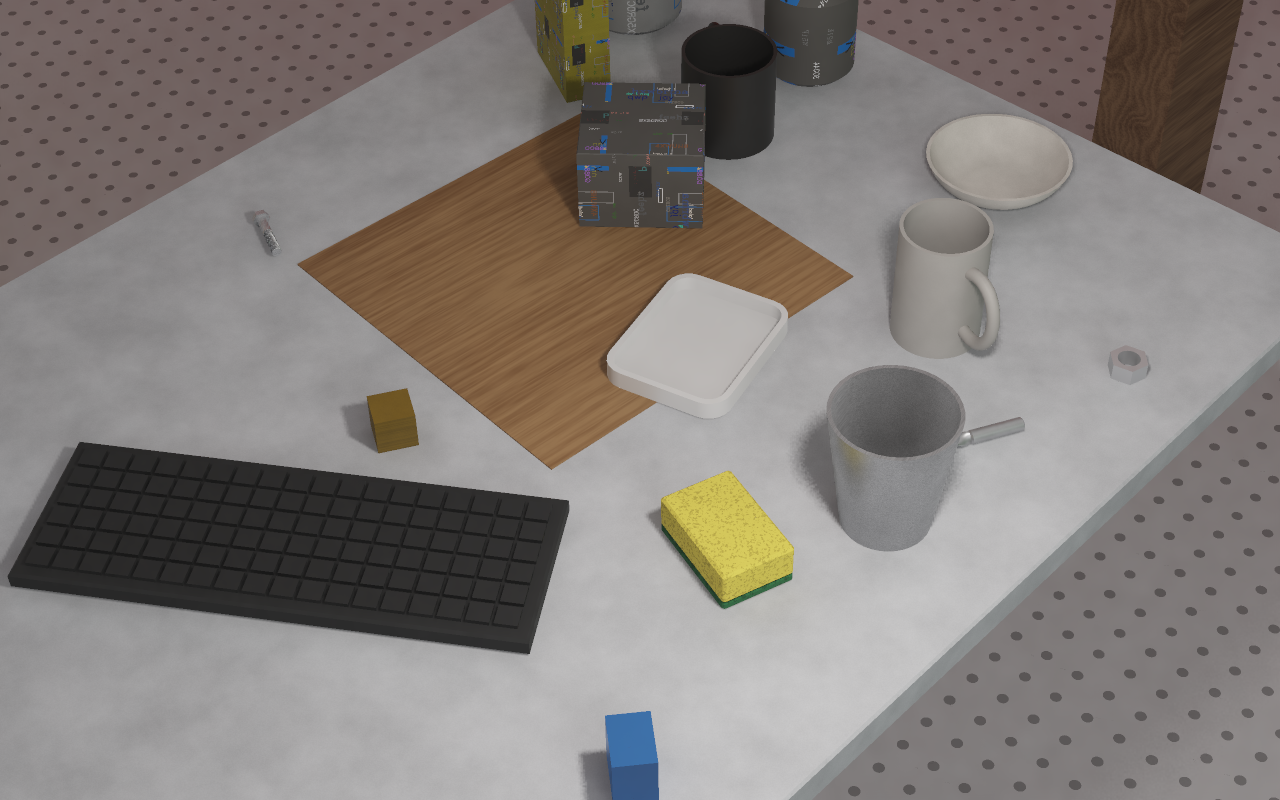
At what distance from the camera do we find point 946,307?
148.0 centimetres

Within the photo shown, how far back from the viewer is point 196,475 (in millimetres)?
1412

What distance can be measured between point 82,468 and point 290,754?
29.3 cm

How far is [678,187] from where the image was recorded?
1.60 metres

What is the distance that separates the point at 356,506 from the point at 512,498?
0.11 metres

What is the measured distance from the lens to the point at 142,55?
319.8cm

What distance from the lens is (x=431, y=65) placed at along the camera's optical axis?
180.5 cm

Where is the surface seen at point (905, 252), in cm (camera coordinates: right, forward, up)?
(19.3, 146.8, 10.7)

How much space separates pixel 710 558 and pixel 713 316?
27.5 cm

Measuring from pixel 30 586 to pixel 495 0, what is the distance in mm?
2102

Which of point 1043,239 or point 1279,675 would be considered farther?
point 1279,675

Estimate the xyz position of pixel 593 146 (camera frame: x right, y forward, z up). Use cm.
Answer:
(-3.7, 158.9, 20.0)

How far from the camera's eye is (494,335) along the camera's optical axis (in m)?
1.54

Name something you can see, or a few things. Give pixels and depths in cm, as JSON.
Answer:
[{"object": "block", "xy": [632, 756], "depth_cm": 120.6}, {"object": "sponge", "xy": [727, 539], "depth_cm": 134.1}]

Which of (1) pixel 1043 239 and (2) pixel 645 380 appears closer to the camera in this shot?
(2) pixel 645 380

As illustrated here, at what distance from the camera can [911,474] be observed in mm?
1307

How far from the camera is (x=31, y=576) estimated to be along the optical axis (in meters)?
1.35

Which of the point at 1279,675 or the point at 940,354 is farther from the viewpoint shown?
the point at 1279,675
